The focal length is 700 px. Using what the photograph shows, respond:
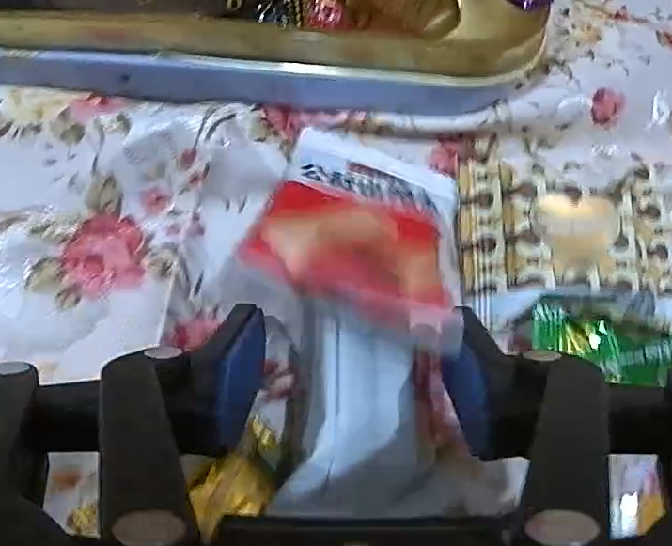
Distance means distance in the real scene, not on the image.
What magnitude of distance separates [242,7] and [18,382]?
0.407ft

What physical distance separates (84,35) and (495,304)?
0.424 feet

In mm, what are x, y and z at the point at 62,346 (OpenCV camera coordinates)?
(-65, 19, 159)

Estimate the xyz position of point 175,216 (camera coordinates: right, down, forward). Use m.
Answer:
(-0.042, -0.014, 0.180)

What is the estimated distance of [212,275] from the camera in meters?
0.176

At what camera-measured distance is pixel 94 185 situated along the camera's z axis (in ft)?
0.572

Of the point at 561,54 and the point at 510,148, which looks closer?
the point at 510,148

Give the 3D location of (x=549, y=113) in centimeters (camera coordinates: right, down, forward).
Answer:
(6.7, -4.9, 20.9)

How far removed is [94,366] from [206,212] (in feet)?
0.166

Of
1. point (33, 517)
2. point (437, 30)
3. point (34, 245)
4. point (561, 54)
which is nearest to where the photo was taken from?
point (33, 517)

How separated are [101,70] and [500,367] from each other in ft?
0.413

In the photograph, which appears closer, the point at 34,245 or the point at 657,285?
the point at 34,245

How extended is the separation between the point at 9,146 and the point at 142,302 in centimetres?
5.6

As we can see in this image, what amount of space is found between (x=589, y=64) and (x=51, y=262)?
0.185m

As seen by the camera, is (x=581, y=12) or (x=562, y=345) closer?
(x=562, y=345)

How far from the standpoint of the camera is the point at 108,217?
6.89 inches

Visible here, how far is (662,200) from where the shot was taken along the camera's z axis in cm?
21.0

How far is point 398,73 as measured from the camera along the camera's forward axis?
18.5 cm

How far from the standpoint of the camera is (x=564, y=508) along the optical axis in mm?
67

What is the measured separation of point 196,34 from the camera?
171 millimetres

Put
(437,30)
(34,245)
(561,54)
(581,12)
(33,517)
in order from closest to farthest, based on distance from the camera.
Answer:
1. (33,517)
2. (34,245)
3. (437,30)
4. (561,54)
5. (581,12)

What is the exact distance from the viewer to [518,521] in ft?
0.216

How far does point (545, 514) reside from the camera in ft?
0.218
